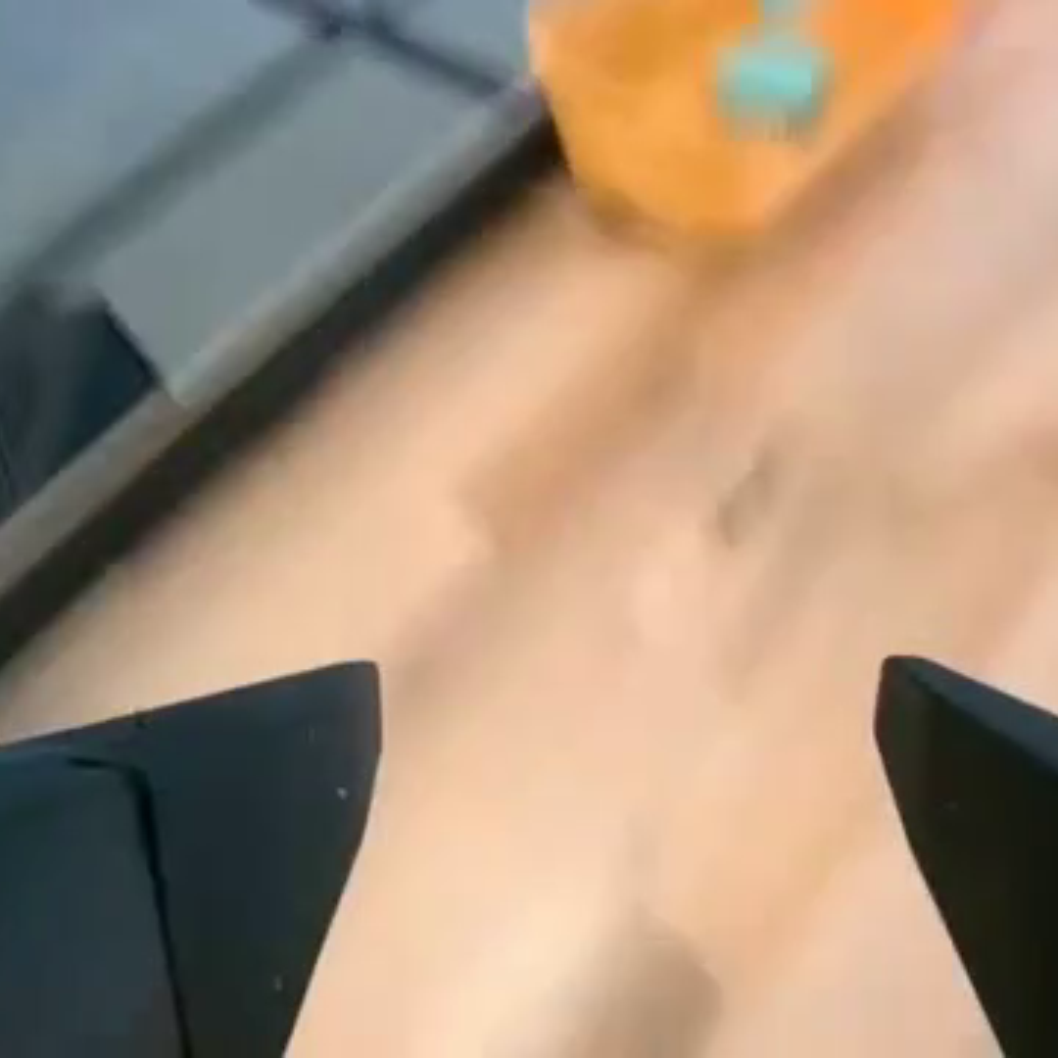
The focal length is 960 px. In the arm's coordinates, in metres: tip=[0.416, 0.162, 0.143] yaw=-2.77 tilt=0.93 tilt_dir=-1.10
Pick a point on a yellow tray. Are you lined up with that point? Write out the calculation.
Yellow tray: pixel (624, 54)
Spot straight below the gripper: (659, 942)
Error right in the picture ≈ 0.008 m, after correcting for the viewing angle (in raw pixels, the point is left of the landing spot)
Error up in the picture ≈ 0.307 m
Picture right, in the arm's axes = (cos(yaw), sin(yaw)) = (cos(-2.77), sin(-2.77)) = (-0.932, -0.363)
Picture up, in the arm's axes = (-sin(yaw), cos(yaw)) = (0.363, -0.932)
Move = error right × picture right + error up × picture up = 0.008 × (-0.932, -0.363) + 0.307 × (0.363, -0.932) = (0.104, -0.289) m
Goal = tip + move = (0.416, 0.162) + (0.104, -0.289) = (0.520, -0.127) m
Distance to move = √(0.104² + (-0.289)²) = 0.307 m
Lined up (within 0.02 m)? 0.307 ≥ 0.02, so no
